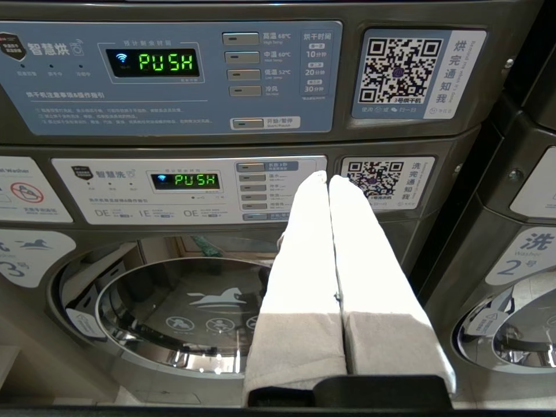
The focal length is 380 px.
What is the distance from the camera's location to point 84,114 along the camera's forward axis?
34.9cm

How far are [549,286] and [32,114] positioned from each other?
74.3cm

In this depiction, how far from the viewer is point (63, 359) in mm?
890

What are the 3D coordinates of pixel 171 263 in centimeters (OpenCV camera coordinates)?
(-15.7, 8.1, 57.5)

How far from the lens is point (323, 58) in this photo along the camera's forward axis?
309mm

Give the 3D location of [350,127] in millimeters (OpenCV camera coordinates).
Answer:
(69, -77, 367)

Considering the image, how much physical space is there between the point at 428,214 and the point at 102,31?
40.6cm

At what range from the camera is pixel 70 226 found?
481 millimetres

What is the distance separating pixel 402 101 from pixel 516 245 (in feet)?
1.035

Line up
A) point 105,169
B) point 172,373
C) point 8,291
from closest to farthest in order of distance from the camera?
point 105,169 < point 8,291 < point 172,373

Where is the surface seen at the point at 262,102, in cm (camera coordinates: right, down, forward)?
(-1.3, -9.2, 33.9)

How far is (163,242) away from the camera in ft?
1.705

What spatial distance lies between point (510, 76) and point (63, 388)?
4.071 feet

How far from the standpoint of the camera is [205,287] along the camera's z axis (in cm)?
63.6

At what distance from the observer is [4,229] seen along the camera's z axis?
498 millimetres

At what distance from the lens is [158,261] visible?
1.842ft

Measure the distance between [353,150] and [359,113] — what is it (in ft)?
0.152

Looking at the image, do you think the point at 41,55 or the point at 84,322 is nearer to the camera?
the point at 41,55

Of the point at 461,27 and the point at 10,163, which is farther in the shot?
the point at 10,163

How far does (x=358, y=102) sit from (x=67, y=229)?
382 millimetres

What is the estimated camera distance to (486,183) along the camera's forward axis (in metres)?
0.494

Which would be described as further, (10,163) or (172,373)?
(172,373)

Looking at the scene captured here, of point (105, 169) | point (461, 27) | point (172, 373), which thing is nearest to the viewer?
point (461, 27)
